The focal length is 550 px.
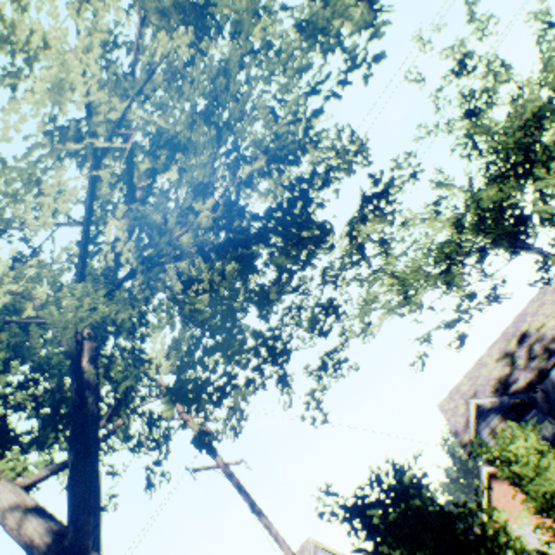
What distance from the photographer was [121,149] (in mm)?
6825

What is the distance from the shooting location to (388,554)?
435 inches

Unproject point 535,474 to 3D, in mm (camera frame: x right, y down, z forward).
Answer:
(8465, 6623, 19878)

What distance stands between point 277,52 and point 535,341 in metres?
37.2

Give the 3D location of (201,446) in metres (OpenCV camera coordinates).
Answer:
(-0.64, 1.35, 4.38)

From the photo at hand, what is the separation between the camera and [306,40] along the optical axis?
15.8ft

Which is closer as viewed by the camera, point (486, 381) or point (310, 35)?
point (310, 35)

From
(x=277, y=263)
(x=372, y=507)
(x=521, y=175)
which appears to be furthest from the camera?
(x=521, y=175)

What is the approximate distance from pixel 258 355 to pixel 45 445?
3700 millimetres

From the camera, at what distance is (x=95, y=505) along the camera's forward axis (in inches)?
190

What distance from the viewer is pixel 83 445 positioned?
5015mm

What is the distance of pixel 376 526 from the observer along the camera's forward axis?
11.7 meters

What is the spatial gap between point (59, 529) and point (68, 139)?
3.47 m

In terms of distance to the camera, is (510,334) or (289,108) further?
(510,334)

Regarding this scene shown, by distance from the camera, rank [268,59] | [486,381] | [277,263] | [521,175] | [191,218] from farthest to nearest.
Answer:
[486,381]
[521,175]
[268,59]
[277,263]
[191,218]

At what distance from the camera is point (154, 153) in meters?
7.79

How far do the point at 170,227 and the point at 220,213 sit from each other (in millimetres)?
403

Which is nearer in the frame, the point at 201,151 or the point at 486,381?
the point at 201,151

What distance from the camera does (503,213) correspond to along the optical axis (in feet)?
101

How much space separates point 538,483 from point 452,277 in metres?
15.7

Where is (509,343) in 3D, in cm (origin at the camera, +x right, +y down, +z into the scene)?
(1574, 456, 4101)

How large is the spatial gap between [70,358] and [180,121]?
2321 mm

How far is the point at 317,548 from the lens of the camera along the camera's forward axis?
144ft
